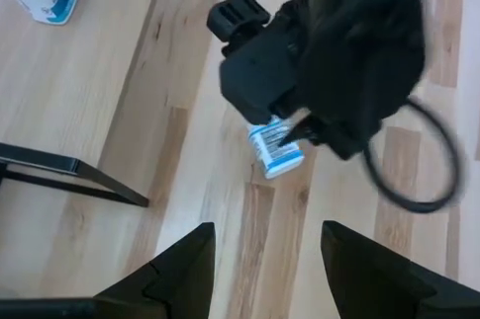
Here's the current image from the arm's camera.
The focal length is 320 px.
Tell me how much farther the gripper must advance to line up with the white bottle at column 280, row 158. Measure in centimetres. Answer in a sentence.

In the pointing direction, the distance still to close between the jaws and the white bottle at column 280, row 158 is 27.3 centimetres.

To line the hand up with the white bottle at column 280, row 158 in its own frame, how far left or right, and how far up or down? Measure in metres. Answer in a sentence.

The alignment correction needed for the white bottle at column 280, row 158 in the gripper's frame is 0.039 metres right and 0.050 metres down.

